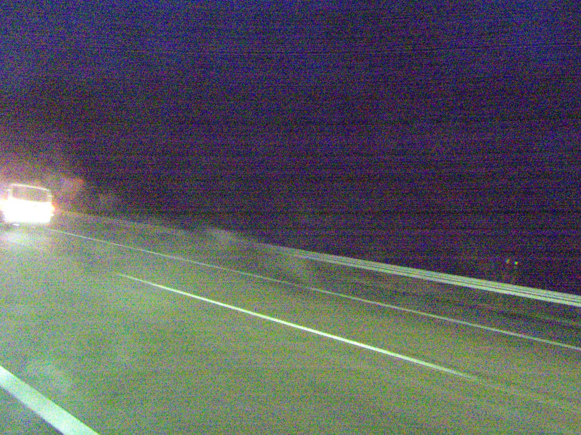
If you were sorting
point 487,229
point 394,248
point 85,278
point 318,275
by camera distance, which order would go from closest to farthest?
point 85,278, point 318,275, point 487,229, point 394,248

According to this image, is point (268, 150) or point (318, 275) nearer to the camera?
point (318, 275)

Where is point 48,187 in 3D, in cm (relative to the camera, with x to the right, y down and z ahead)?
(-954, -113, 1382)

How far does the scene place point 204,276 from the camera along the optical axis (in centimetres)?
930

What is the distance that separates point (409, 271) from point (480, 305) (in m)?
2.32

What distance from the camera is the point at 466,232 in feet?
59.6

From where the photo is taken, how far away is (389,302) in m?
9.09

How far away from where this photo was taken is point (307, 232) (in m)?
21.6

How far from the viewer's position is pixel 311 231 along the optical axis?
19.4 m

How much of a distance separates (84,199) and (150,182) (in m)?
8.31

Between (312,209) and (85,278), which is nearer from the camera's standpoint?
(85,278)

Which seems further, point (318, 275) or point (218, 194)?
point (218, 194)

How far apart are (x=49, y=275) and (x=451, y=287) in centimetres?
1110

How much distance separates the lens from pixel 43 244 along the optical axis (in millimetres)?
11391

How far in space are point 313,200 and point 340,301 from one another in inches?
503

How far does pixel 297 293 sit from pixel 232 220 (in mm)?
14883

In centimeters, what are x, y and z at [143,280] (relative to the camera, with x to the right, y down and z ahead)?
(-319, 131, 766)

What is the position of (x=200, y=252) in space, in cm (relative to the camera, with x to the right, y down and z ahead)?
(-422, 157, 1671)

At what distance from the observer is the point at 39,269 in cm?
731

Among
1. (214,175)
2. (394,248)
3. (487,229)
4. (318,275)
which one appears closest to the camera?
(318,275)

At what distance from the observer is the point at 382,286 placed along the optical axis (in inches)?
497

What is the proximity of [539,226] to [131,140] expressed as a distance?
38.2m

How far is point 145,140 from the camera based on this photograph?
32961 millimetres
